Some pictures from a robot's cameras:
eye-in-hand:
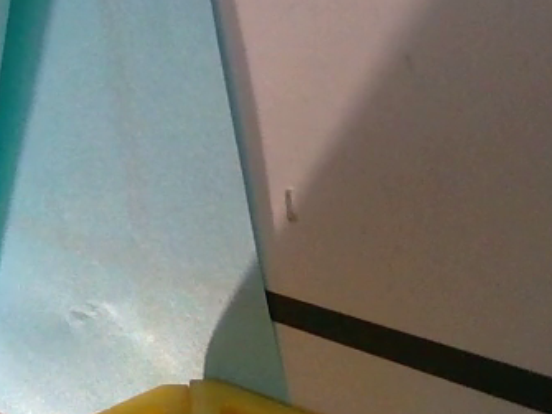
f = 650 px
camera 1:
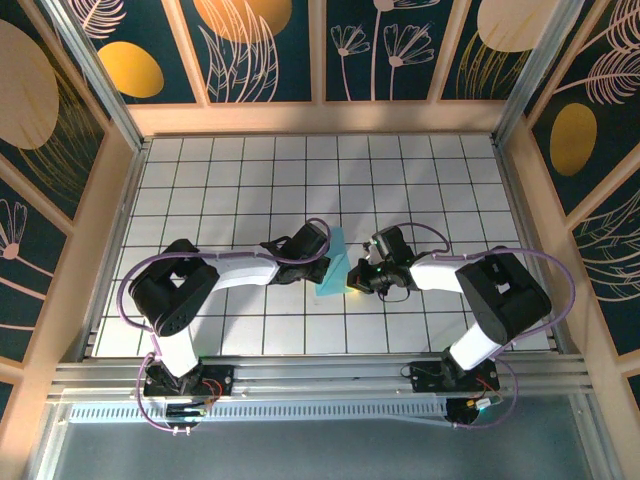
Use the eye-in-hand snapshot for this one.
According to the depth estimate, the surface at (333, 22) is 6.2 cm from the camera.
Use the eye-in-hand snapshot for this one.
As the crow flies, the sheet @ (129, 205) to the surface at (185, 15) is 2.9 cm.
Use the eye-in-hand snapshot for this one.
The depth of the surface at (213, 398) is 8.4 cm.
